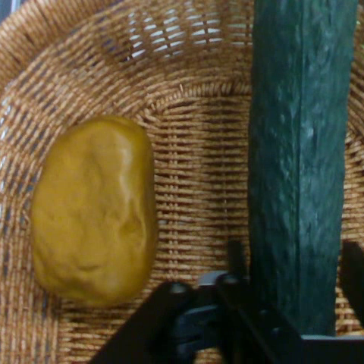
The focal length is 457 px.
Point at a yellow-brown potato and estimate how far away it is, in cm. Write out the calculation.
Pixel: (94, 208)
Endpoints: (93, 118), (93, 307)
Size in pixels = 307 - 118 = 189 px
Real size ≈ 8.7 cm
Depth = focal length * real size / size in pixels = 457 * 8.7 / 189 = 21.0 cm
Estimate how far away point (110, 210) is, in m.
0.204
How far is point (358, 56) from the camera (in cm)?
22.9
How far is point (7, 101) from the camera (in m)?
0.233
